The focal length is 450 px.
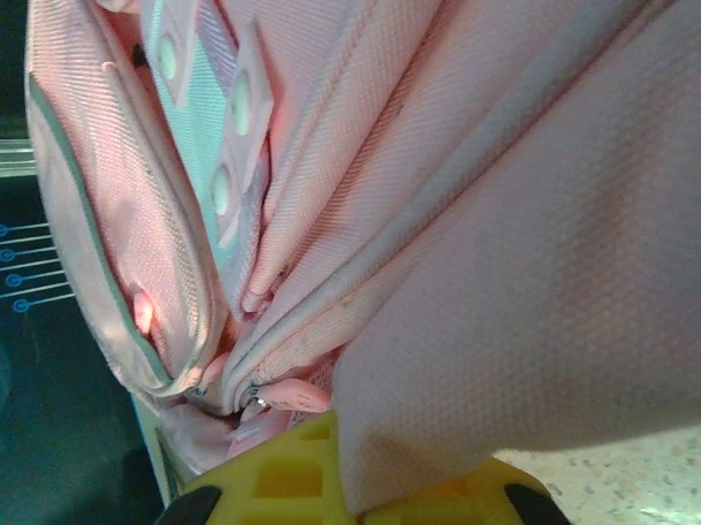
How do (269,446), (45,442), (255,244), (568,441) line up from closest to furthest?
(568,441)
(269,446)
(255,244)
(45,442)

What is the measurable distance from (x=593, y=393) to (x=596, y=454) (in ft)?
0.30

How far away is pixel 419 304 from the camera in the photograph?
0.06m

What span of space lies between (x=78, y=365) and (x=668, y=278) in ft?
2.43

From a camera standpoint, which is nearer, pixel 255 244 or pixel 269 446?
pixel 269 446

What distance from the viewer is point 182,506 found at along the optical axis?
0.06 meters

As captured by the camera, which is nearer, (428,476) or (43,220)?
(428,476)

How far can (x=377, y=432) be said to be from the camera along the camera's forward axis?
0.196ft

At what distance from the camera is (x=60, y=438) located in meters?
0.61

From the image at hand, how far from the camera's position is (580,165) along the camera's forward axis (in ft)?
0.17

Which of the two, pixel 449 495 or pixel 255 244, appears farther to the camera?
pixel 255 244

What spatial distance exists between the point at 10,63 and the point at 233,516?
0.62 m

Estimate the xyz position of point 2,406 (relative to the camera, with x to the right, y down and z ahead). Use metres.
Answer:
(-0.452, 0.188, 0.581)

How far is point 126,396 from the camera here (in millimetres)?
664

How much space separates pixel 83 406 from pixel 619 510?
695mm

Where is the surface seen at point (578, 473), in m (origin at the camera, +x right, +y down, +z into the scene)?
(0.066, 0.061, 0.128)

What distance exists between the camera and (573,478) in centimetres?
12.9

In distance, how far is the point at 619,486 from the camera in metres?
0.12

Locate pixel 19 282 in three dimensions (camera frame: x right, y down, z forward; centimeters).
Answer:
(-46.0, 2.8, 62.3)

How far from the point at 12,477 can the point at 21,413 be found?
77 mm

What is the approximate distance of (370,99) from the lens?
0.289 feet

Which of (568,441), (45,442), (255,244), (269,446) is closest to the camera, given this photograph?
(568,441)

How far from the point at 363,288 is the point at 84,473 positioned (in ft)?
2.27
